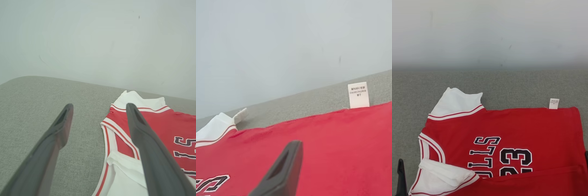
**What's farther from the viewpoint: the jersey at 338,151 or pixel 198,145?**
My answer is pixel 198,145.

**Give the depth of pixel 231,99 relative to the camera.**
Pixel 231,99 sits about 30.6 inches away.

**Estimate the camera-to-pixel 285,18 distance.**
It's roughly 24.1 inches from the lens.

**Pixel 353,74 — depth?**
Maybe 23.8 inches.

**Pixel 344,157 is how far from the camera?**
I'd estimate 9.2 inches.

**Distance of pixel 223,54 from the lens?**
Estimated at 28.2 inches.

